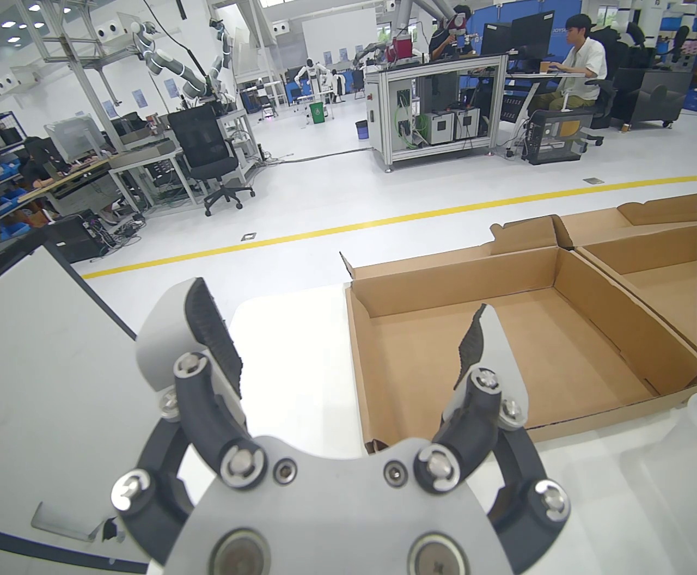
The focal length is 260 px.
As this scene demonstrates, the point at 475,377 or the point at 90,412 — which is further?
the point at 90,412

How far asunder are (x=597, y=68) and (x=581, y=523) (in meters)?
3.776

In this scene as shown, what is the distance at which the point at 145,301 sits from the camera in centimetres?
184.8

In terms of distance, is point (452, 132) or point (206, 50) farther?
point (206, 50)

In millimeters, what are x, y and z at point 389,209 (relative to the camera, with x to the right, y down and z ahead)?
(433, -704, 2253)

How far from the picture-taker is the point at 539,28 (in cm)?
197.8

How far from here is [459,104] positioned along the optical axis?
9.309 ft

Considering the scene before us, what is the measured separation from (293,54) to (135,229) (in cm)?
495.5

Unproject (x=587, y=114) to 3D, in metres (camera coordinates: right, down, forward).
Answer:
(2.335, -1.666, 2.221)

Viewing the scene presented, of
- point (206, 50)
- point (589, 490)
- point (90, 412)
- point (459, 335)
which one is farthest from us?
point (206, 50)

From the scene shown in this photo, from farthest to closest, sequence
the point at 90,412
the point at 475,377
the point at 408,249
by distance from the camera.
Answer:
1. the point at 408,249
2. the point at 90,412
3. the point at 475,377

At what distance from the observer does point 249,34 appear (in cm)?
451.9

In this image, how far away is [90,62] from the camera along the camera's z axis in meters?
3.004

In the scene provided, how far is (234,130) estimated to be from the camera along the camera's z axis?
3362mm

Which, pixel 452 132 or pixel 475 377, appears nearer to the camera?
pixel 475 377

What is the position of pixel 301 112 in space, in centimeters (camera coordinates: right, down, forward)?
(-87.3, -412.0, 586.9)

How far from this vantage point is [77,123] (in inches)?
113.26

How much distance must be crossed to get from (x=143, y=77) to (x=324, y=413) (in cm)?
544.0

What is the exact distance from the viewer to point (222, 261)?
207.4 centimetres

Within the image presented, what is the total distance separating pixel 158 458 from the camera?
67 mm

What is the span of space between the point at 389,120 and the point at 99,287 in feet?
10.358

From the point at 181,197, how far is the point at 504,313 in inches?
166.96

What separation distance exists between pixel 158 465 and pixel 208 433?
0.018m
